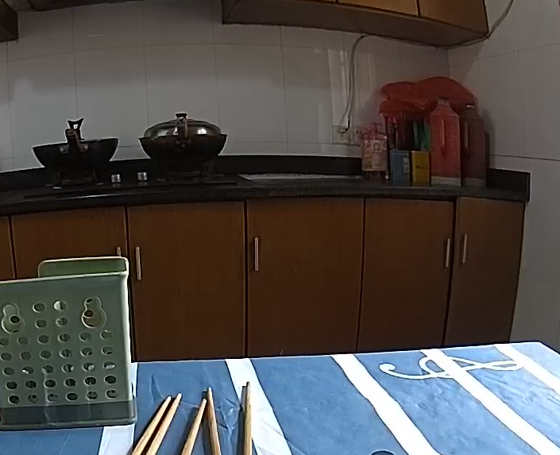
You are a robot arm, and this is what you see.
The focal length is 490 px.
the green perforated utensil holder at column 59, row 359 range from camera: 37.9 centimeters
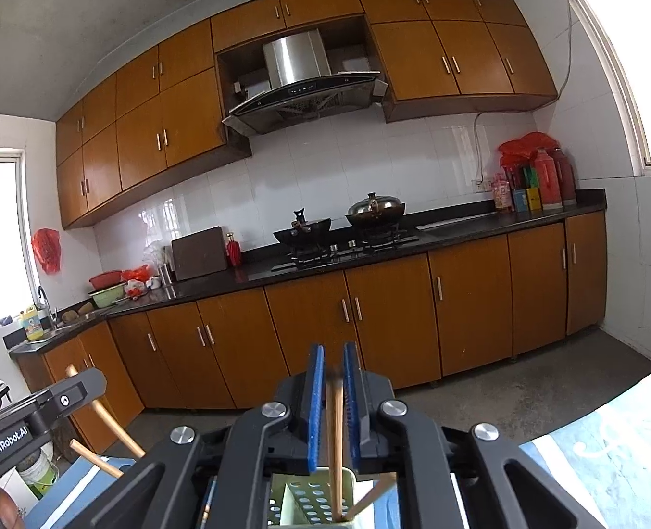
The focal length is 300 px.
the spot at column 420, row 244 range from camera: 127.6 centimeters
